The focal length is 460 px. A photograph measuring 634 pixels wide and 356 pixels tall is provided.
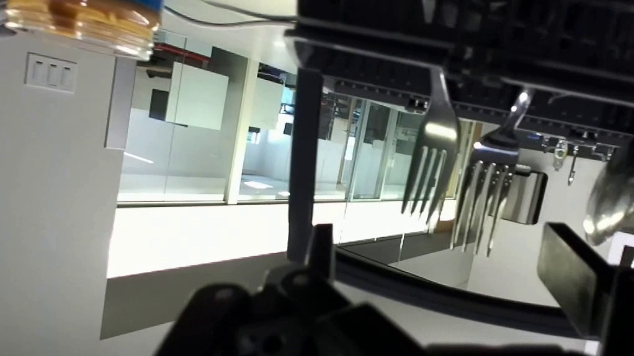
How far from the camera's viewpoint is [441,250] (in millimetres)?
4938

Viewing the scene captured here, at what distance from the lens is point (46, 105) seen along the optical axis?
1.819m

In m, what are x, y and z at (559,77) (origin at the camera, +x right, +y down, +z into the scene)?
(0.073, -0.030, 0.133)

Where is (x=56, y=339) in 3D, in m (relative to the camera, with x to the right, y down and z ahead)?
(-1.112, 0.696, 2.018)

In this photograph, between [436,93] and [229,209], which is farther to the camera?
[229,209]

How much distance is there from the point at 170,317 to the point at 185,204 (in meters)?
2.505

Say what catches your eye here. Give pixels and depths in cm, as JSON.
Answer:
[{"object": "spoon", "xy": [627, 174], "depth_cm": 18.7}, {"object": "fork", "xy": [497, 142], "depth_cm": 22.1}]

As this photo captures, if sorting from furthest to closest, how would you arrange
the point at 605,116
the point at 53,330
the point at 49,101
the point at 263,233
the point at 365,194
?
the point at 365,194
the point at 263,233
the point at 53,330
the point at 49,101
the point at 605,116

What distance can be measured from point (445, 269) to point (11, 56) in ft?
12.801

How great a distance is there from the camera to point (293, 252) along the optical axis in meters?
0.215

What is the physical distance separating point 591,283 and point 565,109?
10.7 cm

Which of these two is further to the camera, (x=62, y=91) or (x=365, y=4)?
(x=62, y=91)

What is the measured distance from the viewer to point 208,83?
5.040 meters

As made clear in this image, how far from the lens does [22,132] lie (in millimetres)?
1775

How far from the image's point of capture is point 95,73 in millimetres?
1928

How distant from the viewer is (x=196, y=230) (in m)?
4.296

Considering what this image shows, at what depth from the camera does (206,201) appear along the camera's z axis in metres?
5.253

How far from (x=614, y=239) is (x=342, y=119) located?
4.212 m
